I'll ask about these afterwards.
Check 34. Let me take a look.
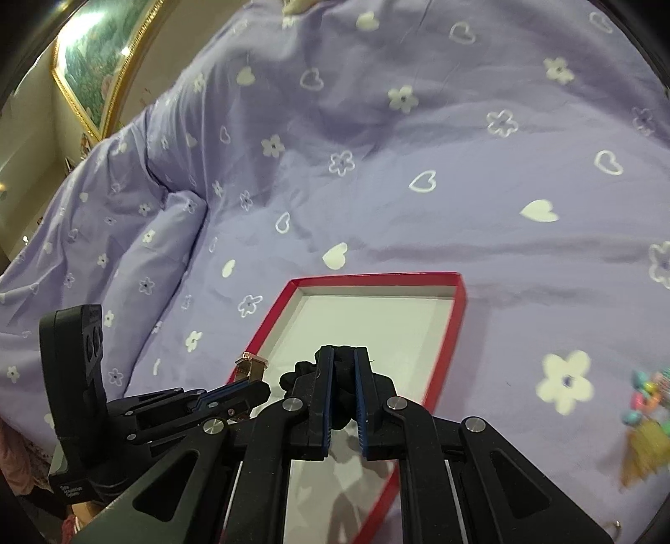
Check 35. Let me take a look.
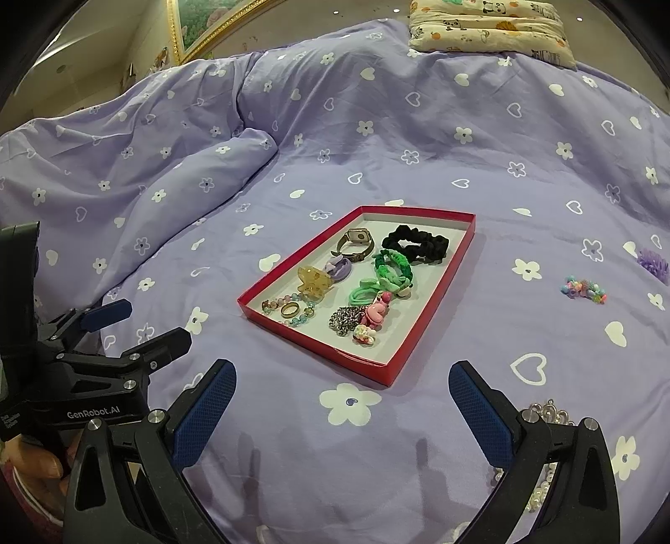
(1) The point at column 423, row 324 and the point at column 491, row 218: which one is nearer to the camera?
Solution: The point at column 423, row 324.
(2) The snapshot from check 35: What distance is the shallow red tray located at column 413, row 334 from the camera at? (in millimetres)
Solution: Around 204 mm.
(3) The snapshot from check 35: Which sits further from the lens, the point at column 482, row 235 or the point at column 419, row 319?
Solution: The point at column 482, row 235.
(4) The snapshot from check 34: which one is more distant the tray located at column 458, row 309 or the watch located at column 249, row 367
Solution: The watch.
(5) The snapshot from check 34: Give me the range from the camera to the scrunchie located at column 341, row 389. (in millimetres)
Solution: Around 115 mm.
